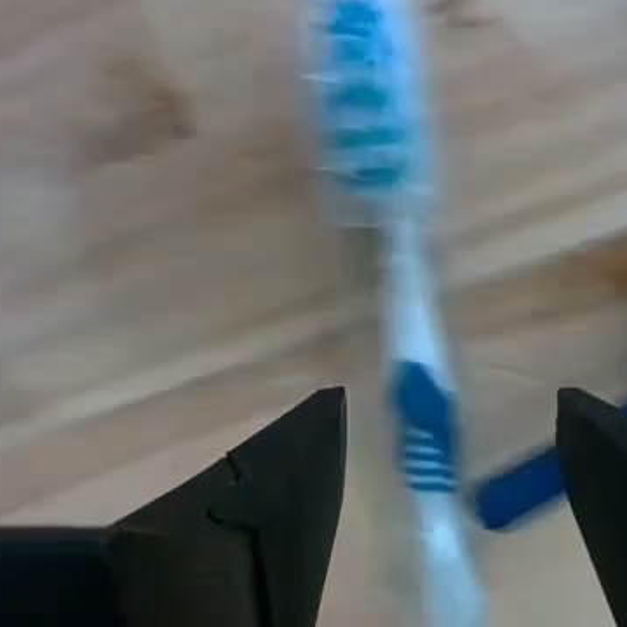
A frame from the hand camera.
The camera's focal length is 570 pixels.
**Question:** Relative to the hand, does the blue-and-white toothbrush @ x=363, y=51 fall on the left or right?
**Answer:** left

